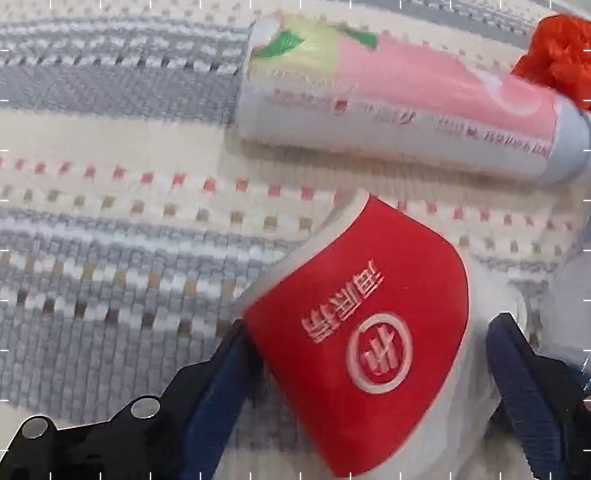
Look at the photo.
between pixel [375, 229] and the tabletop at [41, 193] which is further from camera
tabletop at [41, 193]

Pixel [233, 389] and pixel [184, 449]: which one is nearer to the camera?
pixel [184, 449]

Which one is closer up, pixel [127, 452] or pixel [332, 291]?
pixel [127, 452]

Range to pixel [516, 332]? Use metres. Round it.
0.10

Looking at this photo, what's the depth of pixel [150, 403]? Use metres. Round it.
0.08

